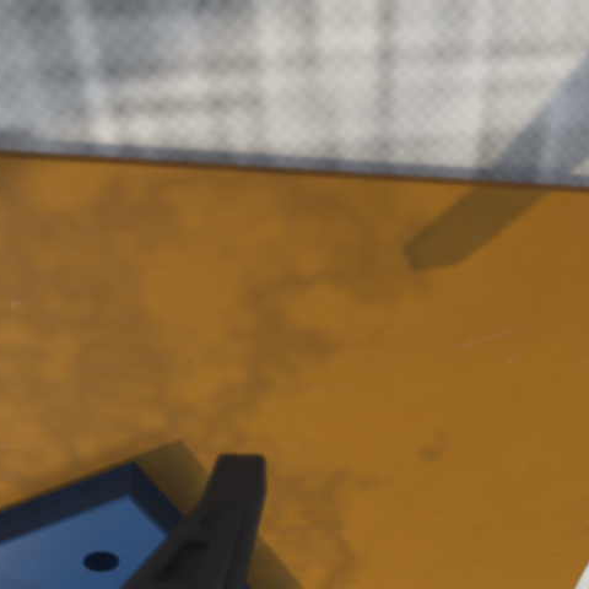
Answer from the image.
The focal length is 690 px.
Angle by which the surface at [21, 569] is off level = 0 deg
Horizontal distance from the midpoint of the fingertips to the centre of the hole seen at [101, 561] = 3.7 in
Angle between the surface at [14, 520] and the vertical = 0 deg
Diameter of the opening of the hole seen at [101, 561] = 0.3 in
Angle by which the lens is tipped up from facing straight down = 36 deg
